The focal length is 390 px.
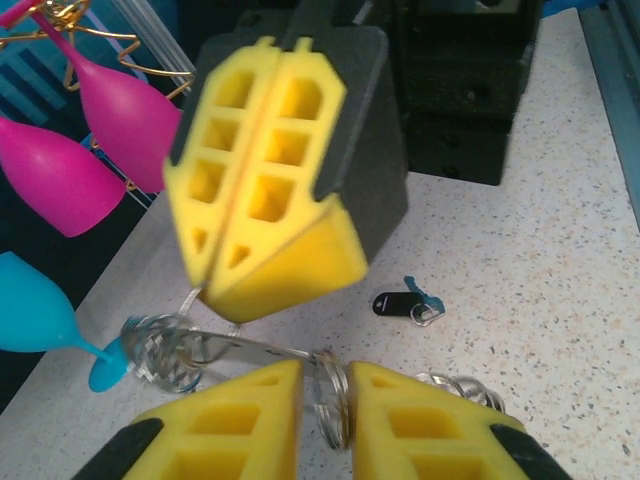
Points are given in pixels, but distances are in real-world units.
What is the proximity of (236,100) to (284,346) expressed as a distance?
29.4cm

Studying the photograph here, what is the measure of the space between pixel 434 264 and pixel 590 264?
0.374 ft

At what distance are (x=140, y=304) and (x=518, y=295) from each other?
46.0cm

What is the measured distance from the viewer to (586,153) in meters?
0.34

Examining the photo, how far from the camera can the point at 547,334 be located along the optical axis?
0.26m

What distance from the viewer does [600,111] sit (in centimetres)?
36.4

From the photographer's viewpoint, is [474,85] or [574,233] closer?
[474,85]

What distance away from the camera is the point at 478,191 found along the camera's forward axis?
1.218 ft

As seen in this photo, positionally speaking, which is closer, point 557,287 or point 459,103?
point 459,103

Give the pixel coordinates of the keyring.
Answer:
(400, 304)

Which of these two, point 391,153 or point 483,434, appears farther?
point 391,153

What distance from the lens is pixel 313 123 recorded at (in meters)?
0.08

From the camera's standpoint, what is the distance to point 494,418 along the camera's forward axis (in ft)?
0.21

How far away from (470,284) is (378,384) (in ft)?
0.84

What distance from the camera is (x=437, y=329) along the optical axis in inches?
11.81

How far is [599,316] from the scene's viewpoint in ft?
0.82

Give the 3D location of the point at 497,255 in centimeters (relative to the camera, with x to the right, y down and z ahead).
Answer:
(14.5, 1.3, 31.7)

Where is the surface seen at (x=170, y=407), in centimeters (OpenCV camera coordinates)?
(-2.7, 3.0, 6.9)
